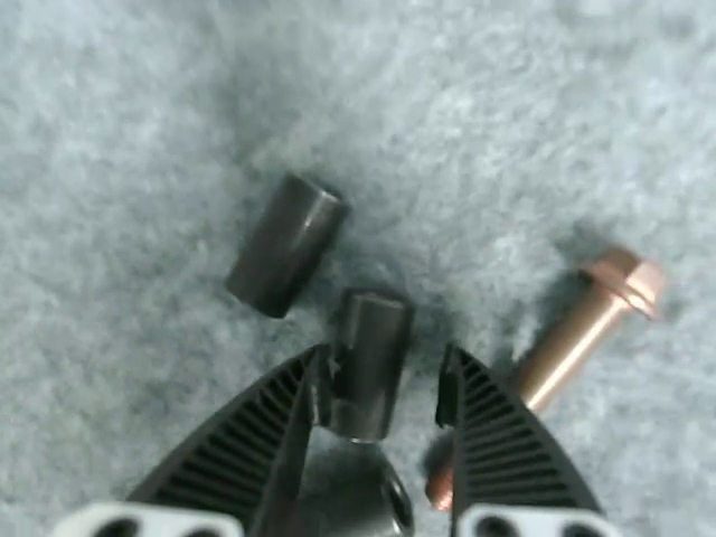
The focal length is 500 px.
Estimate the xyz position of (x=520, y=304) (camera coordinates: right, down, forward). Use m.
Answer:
(0.037, 0.009, 0.123)

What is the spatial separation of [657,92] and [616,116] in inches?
0.41

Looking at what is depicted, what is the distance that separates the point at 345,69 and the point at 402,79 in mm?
16

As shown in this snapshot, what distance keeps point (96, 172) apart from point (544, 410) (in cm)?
13.6

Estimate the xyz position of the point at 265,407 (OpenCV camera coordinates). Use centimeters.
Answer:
(-2.0, 2.7, 9.6)

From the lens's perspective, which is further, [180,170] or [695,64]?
[180,170]

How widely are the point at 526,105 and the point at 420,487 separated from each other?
9.9 centimetres

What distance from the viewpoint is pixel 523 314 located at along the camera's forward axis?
4.85 inches

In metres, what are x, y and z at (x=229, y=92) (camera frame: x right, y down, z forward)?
(-0.039, -0.048, 0.139)

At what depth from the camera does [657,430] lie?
117 mm

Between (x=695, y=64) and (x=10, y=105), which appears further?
(x=10, y=105)

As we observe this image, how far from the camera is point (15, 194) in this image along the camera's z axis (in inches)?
5.95

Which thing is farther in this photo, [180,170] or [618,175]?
[180,170]

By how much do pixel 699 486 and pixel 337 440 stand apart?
3.38 inches

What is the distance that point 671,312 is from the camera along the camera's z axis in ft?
0.384

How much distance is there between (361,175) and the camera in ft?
0.431

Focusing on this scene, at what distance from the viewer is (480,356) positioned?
0.410 ft

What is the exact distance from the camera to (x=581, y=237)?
0.121 metres

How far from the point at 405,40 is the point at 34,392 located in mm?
145

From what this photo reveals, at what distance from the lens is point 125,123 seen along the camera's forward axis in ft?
0.474

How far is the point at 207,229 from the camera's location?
0.139m
